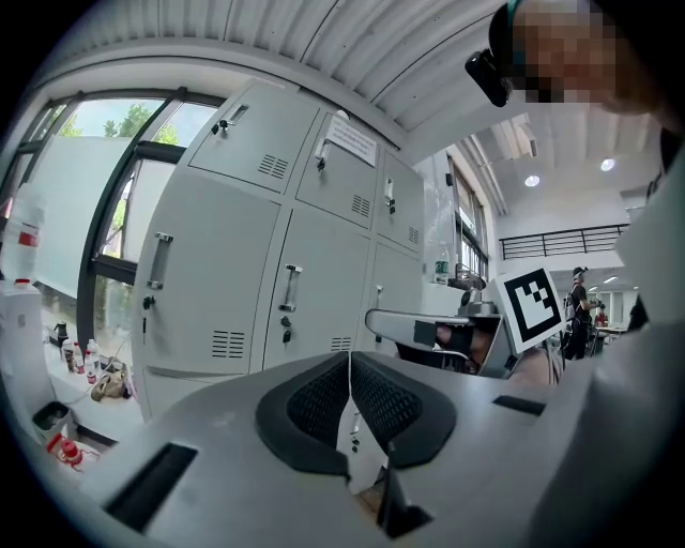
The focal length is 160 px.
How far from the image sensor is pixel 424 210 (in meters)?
0.727

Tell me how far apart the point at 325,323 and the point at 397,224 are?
1.492 ft

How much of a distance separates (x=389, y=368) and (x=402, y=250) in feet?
1.908

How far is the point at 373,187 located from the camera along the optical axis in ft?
1.789

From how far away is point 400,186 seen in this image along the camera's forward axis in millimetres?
637

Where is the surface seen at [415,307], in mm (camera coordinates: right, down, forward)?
(296, 144, 643)

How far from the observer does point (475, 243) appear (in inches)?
133.12

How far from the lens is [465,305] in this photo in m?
0.165

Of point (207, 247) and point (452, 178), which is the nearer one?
point (207, 247)

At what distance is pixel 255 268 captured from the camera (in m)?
0.336

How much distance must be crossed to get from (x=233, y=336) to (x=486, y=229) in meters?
6.588

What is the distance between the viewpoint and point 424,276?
73.4cm

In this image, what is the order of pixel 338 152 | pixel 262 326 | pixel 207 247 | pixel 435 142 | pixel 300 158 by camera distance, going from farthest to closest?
1. pixel 435 142
2. pixel 338 152
3. pixel 300 158
4. pixel 262 326
5. pixel 207 247

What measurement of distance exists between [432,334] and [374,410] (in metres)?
0.085

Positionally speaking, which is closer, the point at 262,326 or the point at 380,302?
the point at 262,326

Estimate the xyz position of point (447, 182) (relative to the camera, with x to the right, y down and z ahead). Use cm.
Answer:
(155.3, -138.5, 202.6)

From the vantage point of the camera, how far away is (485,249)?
13.536 ft

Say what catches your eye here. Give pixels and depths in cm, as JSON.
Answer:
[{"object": "door handle", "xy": [289, 287], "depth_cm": 37.6}]
